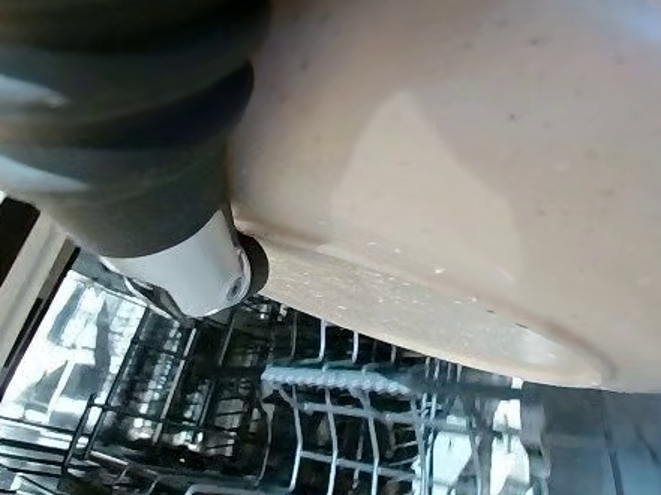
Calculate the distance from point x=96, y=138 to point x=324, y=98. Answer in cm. 3.7 cm
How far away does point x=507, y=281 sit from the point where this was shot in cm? 9.0 cm
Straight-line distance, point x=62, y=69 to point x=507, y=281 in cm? 7.9 cm
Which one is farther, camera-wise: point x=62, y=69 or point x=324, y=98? point x=324, y=98
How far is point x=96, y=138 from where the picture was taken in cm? 6.8 cm
